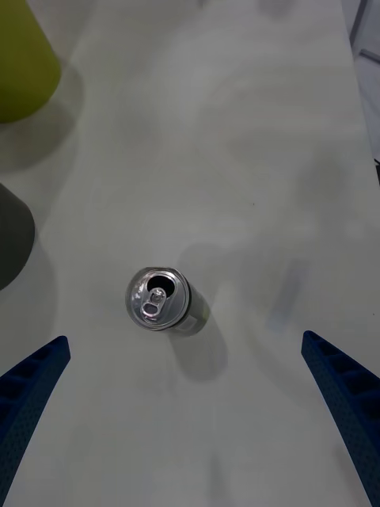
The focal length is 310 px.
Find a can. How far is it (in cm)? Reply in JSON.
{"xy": [169, 299], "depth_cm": 24.4}
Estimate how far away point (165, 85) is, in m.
0.448
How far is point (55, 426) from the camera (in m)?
0.337
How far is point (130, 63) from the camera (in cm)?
47.5
